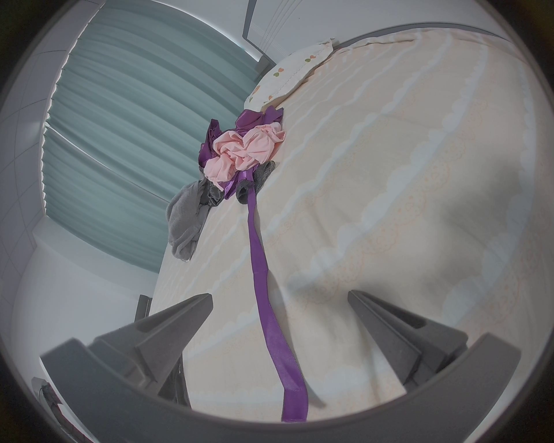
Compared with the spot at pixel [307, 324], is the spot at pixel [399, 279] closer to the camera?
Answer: yes
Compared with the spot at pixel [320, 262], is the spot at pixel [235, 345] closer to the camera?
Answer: no
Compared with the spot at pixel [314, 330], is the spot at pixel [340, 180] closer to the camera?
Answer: no
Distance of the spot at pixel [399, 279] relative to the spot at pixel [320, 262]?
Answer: about 5.7 centimeters
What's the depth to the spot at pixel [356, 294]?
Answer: about 7.9 centimeters
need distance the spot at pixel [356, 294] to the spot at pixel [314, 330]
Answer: about 4.0 centimeters
